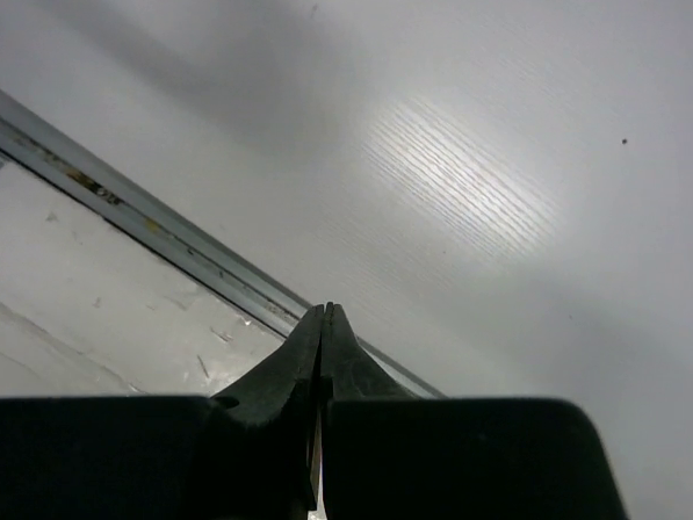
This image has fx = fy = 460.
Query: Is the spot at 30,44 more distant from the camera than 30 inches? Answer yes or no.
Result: no
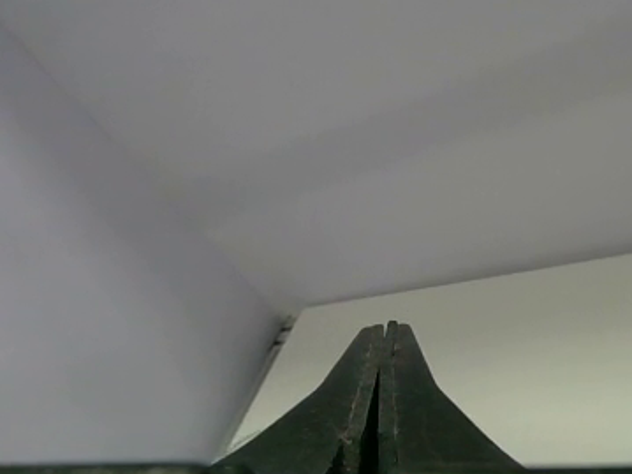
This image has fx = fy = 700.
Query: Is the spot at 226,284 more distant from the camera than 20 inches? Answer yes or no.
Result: yes
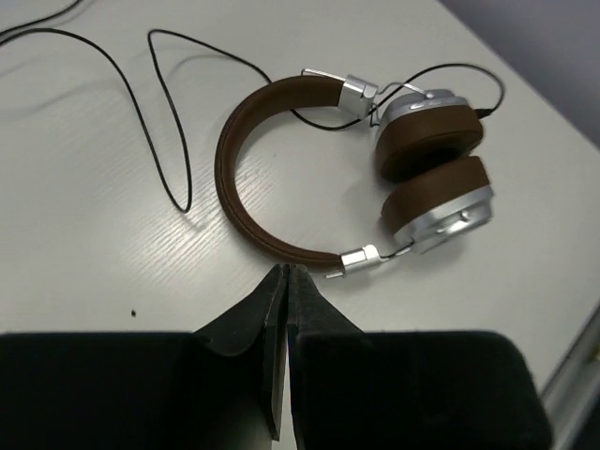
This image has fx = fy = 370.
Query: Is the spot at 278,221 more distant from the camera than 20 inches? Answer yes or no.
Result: no
